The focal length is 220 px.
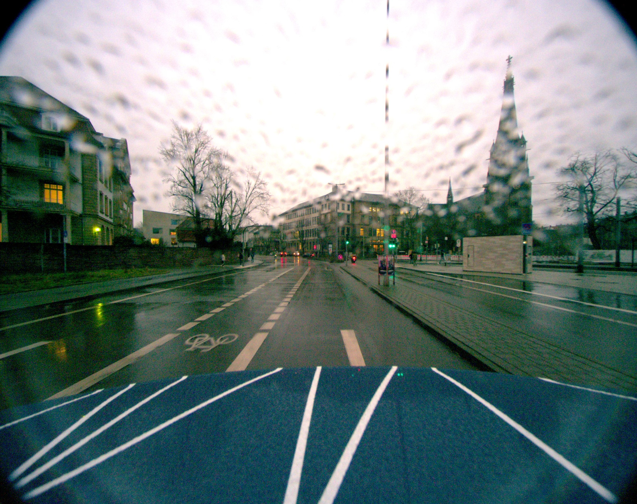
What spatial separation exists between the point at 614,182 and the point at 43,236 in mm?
85019

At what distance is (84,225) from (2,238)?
6.74 m

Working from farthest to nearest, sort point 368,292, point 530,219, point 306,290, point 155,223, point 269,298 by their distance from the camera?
point 530,219, point 155,223, point 306,290, point 368,292, point 269,298

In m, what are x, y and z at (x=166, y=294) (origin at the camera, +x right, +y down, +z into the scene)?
(-6.74, 1.77, 9.87)

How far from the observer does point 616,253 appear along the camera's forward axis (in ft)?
91.8

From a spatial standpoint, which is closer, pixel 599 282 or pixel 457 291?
pixel 457 291

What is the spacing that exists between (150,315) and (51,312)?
3.73 meters

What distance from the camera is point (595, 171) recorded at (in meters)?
40.7

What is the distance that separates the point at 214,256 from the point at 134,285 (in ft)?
61.7

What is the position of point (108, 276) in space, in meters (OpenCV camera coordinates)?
(-13.57, 1.41, 14.39)

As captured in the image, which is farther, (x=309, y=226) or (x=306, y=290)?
(x=309, y=226)

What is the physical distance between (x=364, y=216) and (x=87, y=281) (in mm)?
74228

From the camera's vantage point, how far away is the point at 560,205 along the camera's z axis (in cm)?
4131

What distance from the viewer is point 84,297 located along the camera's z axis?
883 cm

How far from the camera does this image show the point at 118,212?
3826cm

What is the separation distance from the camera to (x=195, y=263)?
27.5m

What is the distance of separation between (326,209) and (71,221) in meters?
61.5

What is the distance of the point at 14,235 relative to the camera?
2483 cm

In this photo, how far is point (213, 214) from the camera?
35376mm

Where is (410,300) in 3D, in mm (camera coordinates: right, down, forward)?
(2822, 1426, 6976)

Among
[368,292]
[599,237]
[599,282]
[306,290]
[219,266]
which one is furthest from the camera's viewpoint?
[599,237]

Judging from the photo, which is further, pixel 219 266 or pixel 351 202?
pixel 351 202

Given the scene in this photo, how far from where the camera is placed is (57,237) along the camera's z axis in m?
27.0
